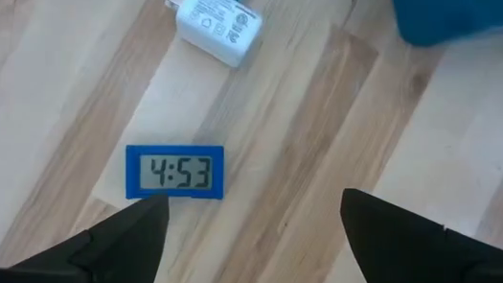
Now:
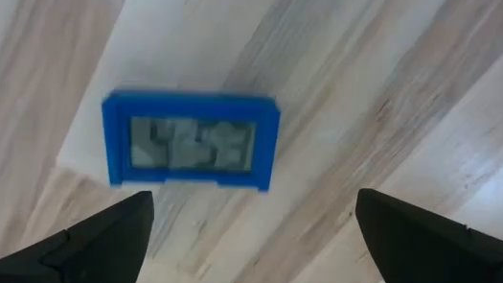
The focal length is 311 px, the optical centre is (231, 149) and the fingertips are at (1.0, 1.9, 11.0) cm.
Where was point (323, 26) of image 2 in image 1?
[244, 107]
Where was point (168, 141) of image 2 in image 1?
[161, 171]
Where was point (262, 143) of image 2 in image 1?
[216, 169]
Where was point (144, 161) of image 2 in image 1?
[147, 184]
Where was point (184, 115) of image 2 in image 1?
[171, 154]
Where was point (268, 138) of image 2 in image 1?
[219, 166]
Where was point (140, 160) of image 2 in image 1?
[145, 184]
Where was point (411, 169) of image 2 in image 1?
[316, 190]
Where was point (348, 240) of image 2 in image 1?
[287, 248]
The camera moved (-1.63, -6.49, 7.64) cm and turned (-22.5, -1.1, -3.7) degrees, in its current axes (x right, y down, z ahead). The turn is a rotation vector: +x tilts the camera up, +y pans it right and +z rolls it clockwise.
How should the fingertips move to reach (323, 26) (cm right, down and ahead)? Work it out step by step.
In image 1: (244, 107)
Lens distortion: small
Corrected for the turn = (244, 107) rotated by (22.5, 1.1, 3.7) degrees = (260, -31)
Disparity in x = 260 - 323 = -63 px
Pixels from centre = 260 - 231 = 29 px
Depth = (focal length * move right - pixels from centre * move ahead) / disparity = (311 * (-1.63) - 29 * 7.64) / (-63) = (-506.93 - 221.56) / (-63) = -728.49 / (-63) = 11.6 cm
Right of the camera = (x - centre x) * depth / focal length = (323 - 231) * 11.6 / 311 = 3.4 cm
Down from the camera = (y - centre y) * depth / focal length = (26 - 149) * 11.6 / 311 = -4.6 cm
From the fingertips = (right, down, depth) - fingertips = (3.4, -4.6, 11.6) - (1.0, 1.9, 11.0) = (2.4, -6.5, 0.6) cm
Between the fingers? no
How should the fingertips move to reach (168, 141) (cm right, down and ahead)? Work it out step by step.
In image 1: (161, 171)
Lens distortion: small
Corrected for the turn = (161, 171) rotated by (22.5, 1.1, 3.7) degrees = (166, 41)
Disparity in y = 41 - 141 = -100 px
Pixels from centre = 41 - 149 = -108 px
Depth = (focal length * move down - pixels from centre * move ahead) / disparity = (311 * (-6.49) - (-108) * 7.64) / (-100) = (-2018.39 - (-825.12)) / (-100) = -1193.27 / (-100) = 11.9 cm
Right of the camera = (x - centre x) * depth / focal length = (168 - 231) * 11.9 / 311 = -2.4 cm
Down from the camera = (y - centre y) * depth / focal length = (141 - 149) * 11.9 / 311 = -0.3 cm
From the fingertips = (right, down, depth) - fingertips = (-2.4, -0.3, 11.9) - (1.0, 1.9, 11.0) = (-3.4, -2.2, 0.9) cm
Between the fingers? no
